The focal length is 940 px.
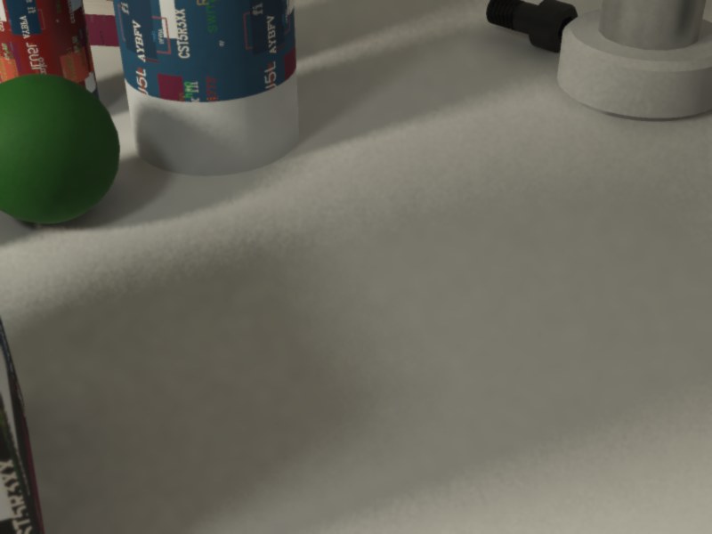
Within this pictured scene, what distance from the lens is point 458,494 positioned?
29.9 centimetres

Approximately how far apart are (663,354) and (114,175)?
0.813 feet

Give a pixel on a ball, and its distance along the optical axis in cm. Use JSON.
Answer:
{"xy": [53, 149], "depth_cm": 39.4}

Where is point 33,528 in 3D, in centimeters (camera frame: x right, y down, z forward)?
(-8.4, 6.8, 24.6)

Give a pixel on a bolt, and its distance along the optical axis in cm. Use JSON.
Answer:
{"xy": [533, 20], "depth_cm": 59.3}

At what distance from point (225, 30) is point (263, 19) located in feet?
0.07

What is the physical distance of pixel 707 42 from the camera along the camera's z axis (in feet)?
1.72

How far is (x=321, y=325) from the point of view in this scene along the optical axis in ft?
1.22

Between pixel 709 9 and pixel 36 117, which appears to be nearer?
pixel 36 117

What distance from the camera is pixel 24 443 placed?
287 millimetres

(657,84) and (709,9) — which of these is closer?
(657,84)

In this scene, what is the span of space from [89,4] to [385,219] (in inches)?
11.24

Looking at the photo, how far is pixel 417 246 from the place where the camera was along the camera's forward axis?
1.371 feet

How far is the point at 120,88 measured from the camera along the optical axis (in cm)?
56.1

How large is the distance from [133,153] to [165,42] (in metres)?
0.08

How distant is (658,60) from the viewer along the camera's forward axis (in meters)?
0.50

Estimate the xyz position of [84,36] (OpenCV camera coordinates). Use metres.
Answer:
(-0.145, -0.124, 0.504)

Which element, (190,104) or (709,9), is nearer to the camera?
(190,104)

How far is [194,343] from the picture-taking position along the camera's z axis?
0.36m
